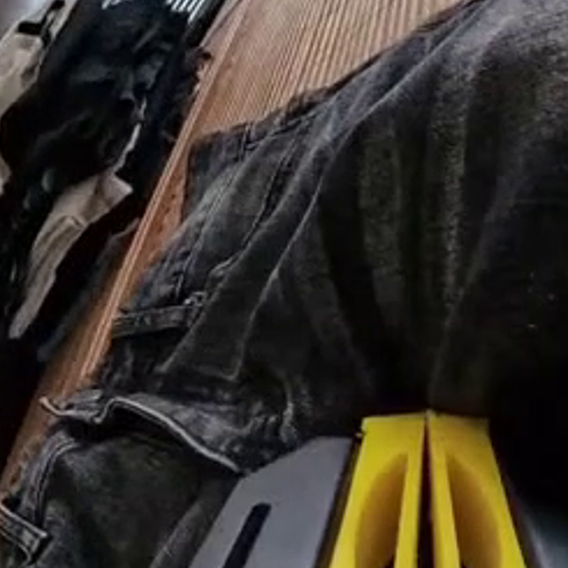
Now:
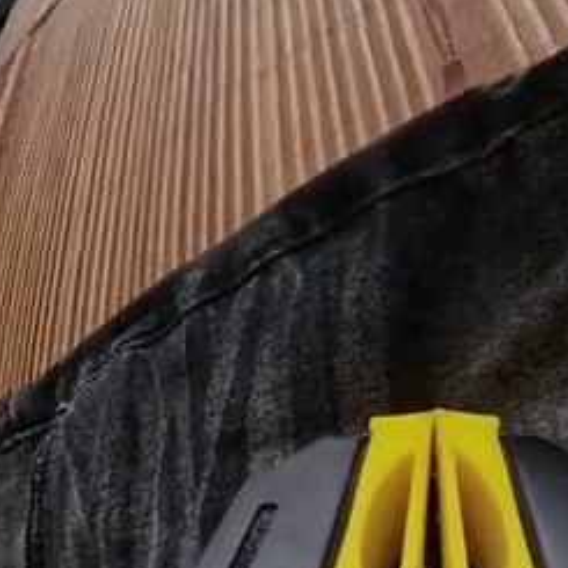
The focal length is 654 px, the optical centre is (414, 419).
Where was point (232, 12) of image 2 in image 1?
out of view
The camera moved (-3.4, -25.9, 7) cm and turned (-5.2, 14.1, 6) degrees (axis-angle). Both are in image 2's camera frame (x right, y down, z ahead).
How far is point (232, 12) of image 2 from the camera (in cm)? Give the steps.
Same point in image 1: out of view, so can't triangulate
Depth ≈ 34.9 cm
